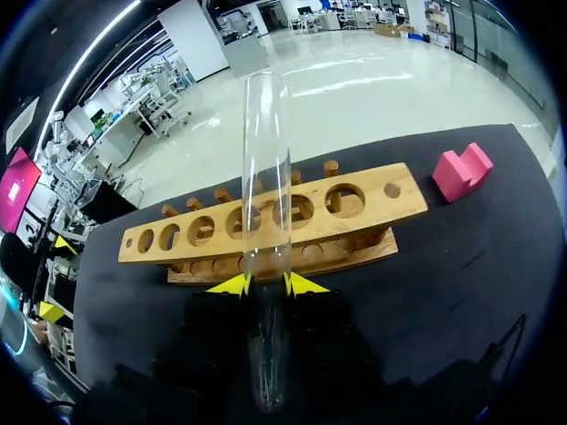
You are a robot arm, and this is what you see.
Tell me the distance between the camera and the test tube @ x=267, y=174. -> Around 9.4 centimetres
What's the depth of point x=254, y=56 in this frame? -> Around 254.0 centimetres
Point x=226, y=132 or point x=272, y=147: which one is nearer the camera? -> Point x=272, y=147
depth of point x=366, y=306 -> Around 13.6 centimetres
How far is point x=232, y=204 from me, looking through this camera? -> Around 11.6 centimetres
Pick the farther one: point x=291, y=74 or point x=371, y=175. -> Point x=291, y=74
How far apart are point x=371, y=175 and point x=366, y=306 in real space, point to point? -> Around 10.7 centimetres
